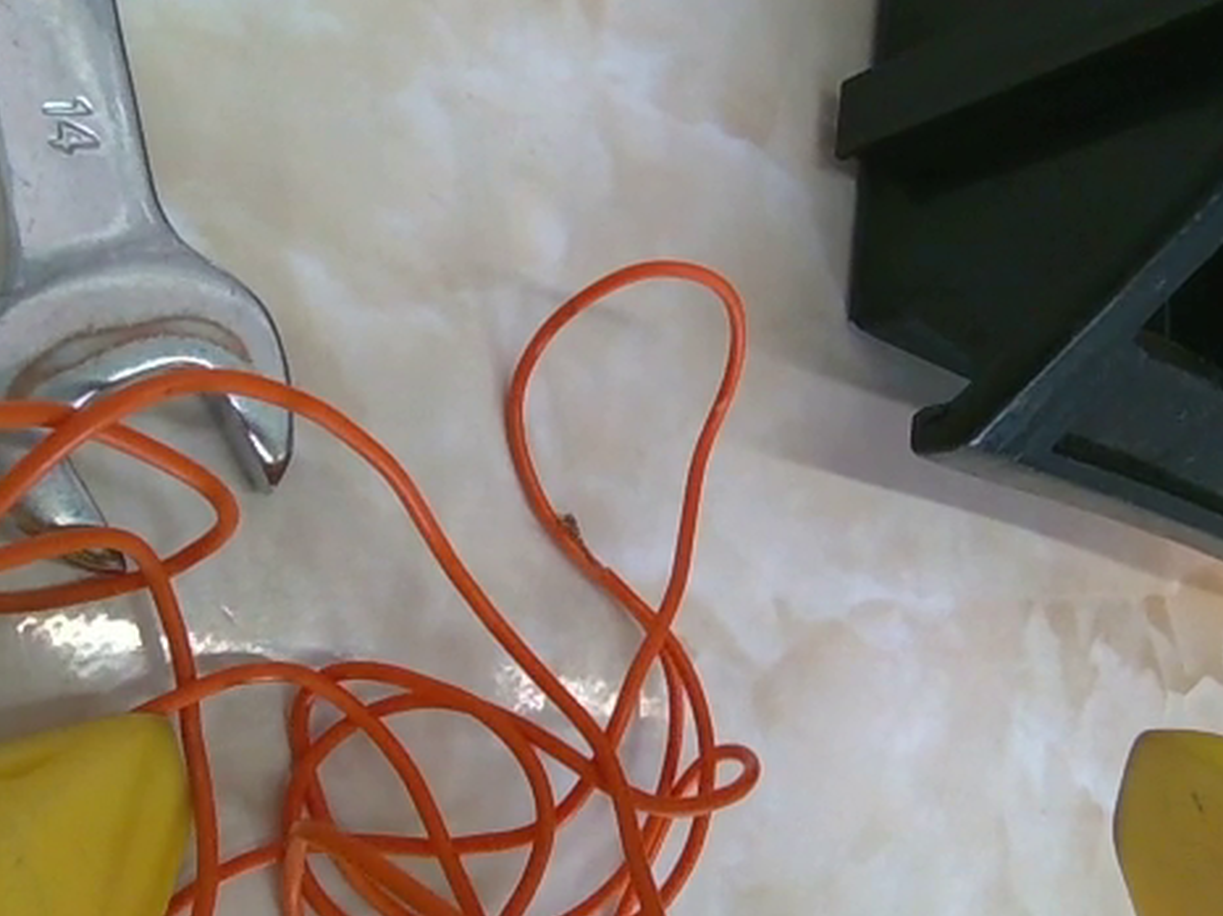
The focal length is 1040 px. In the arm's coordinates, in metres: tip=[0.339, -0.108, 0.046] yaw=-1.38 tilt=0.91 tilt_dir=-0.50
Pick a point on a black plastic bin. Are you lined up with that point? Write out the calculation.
Black plastic bin: at (1171, 206)
Spot straight below the gripper: (483, 742)
Gap right in the image ≈ 0.052 m
Gap up in the image ≈ 0.059 m
Image right, in the arm's axes = (cos(yaw), sin(yaw)) = (cos(-1.38), sin(-1.38)) = (0.190, -0.982)
Image up, in the arm's axes = (-sin(yaw), cos(yaw)) = (0.982, 0.190)
Move = gap right · image right + gap up · image up = 0.052 · (0.190, -0.982) + 0.059 · (0.982, 0.190) = (0.068, -0.040) m
New position = tip + move = (0.339, -0.108) + (0.068, -0.040) = (0.407, -0.148) m
Length of the move = √(0.068² + (-0.040)²) = 0.079 m
Lined up (within 0.02 m)? 0.079 ≥ 0.02, so no
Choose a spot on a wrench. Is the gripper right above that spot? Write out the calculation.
Wrench: at (111, 300)
Spot straight below the gripper: (483, 742)
Gap right in the image ≈ -0.044 m
Gap up in the image ≈ 0.043 m
Image right, in the arm's axes = (cos(yaw), sin(yaw)) = (cos(-1.38), sin(-1.38)) = (0.190, -0.982)
Image up, in the arm's axes = (-sin(yaw), cos(yaw)) = (0.982, 0.190)
Move = gap right · image right + gap up · image up = -0.044 · (0.190, -0.982) + 0.043 · (0.982, 0.190) = (0.034, 0.051) m
New position = tip + move = (0.339, -0.108) + (0.034, 0.051) = (0.373, -0.057) m
Length of the move = √(0.034² + 0.051²) = 0.061 m
Lined up (within 0.02 m)? 0.061 ≥ 0.02, so no
